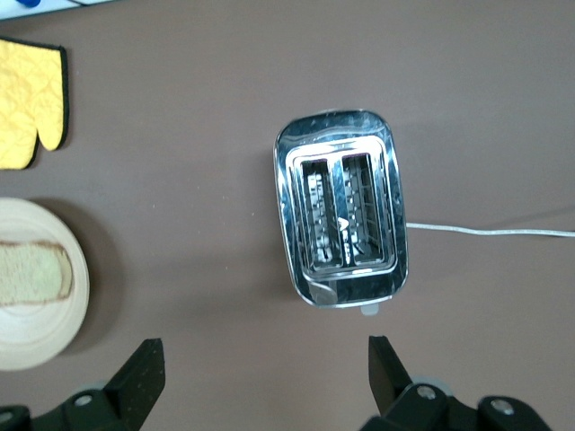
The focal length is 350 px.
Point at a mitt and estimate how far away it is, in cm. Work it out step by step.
Pixel: (27, 98)
Endpoints: (34, 44), (34, 158)
Apparent span = 158 − 44 = 114 px
Physical span ≈ 19.9 cm
Depth = focal length × physical span ÷ apparent span = 350 × 19.9 ÷ 114 = 61.1 cm
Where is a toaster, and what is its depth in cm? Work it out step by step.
Pixel: (341, 211)
Endpoints: (328, 111), (354, 306)
Apparent span = √((354 − 328)² + (306 − 111)²) = 197 px
Physical span ≈ 24.8 cm
Depth = focal length × physical span ÷ apparent span = 350 × 24.8 ÷ 197 = 44.1 cm
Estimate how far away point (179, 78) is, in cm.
61.2
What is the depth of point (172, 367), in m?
0.651
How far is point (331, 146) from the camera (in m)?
0.427
